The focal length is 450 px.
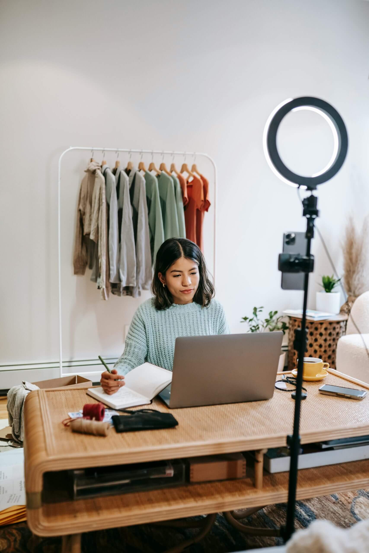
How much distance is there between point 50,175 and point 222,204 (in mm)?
1276

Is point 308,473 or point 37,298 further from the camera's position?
point 37,298

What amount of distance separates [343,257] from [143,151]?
191 centimetres

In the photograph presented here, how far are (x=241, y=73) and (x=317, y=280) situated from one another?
1.77 meters

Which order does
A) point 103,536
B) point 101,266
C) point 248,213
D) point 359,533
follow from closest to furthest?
point 359,533, point 103,536, point 101,266, point 248,213

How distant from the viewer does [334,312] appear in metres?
3.55

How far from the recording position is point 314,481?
1.20m

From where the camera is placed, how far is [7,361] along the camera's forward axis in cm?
303

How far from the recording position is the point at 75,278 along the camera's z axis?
10.3 ft

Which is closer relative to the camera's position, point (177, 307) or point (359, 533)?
point (359, 533)

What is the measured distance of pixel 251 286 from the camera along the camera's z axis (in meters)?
3.61

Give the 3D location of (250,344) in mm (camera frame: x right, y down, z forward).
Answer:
(184, 190, 1253)

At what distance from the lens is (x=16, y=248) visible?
9.90ft

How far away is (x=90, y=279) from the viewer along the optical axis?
3107 mm

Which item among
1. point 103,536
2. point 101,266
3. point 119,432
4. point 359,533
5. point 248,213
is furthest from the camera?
point 248,213

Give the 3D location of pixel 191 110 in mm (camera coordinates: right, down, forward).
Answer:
(51, -1226, 3320)

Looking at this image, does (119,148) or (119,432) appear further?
(119,148)

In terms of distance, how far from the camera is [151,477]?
112 cm

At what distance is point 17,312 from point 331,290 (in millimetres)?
2432

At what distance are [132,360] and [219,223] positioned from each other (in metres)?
1.97

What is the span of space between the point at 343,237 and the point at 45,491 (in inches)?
131

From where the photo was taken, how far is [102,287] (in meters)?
2.80

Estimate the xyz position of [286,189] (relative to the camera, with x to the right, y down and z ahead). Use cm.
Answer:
(83, -71, 366)
